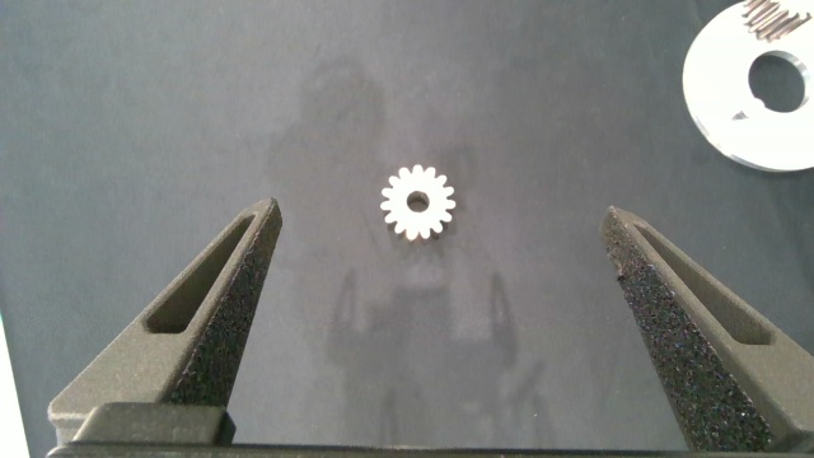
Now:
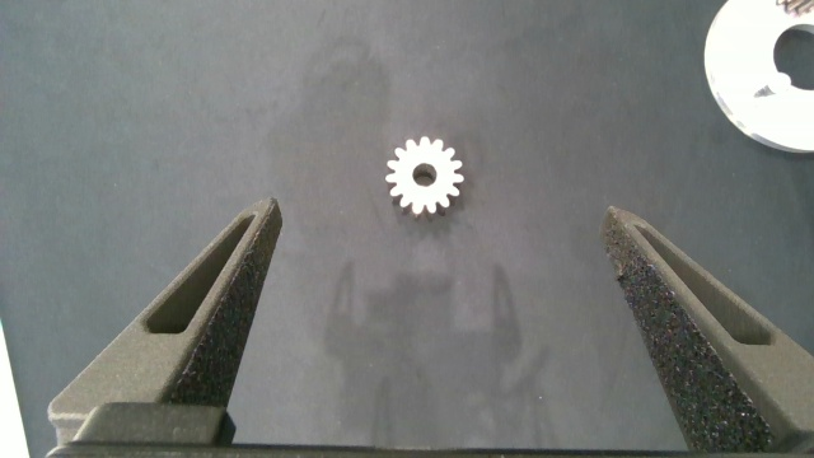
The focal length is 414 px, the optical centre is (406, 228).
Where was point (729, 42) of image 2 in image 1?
[705, 68]
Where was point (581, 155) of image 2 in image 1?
[569, 178]
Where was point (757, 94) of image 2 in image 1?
[734, 118]
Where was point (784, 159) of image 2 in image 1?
[762, 179]
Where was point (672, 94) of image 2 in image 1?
[653, 118]
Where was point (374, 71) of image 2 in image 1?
[368, 102]
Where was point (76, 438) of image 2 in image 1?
on the gripper
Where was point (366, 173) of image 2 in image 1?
[362, 200]
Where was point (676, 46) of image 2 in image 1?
[655, 72]
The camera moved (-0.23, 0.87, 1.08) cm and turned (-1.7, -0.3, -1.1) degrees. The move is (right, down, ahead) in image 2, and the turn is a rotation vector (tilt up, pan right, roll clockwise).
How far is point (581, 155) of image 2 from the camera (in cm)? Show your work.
Same point in image 1: (569, 178)
Lens distortion: small
Corrected for the turn = (569, 178) rotated by (1.7, 0.3, 1.1) degrees = (573, 169)
Parallax in y = 169 − 155 = 14 px
Pixels from centre = 169 − 228 = -59 px
Depth = (focal length × move down − pixels from centre × move ahead) ÷ parallax = (414 × 0.87 − (-59) × 1.08) ÷ 14 = (360.18 − (-63.72)) ÷ 14 = 423.9 ÷ 14 = 30.3 cm
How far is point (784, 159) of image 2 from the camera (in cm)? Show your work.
Same point in image 1: (762, 179)
Lens distortion: small
Corrected for the turn = (762, 179) rotated by (1.7, 0.3, 1.1) degrees = (768, 173)
Parallax in x = 768 − 784 = -16 px
Pixels from centre = 768 − 406 = 362 px
Depth = (focal length × move right − pixels from centre × move ahead) ÷ parallax = (414 × (-0.23) − 362 × 1.08) ÷ (-16) = (-95.22 − 390.96) ÷ (-16) = -486.18 ÷ (-16) = 30.4 cm
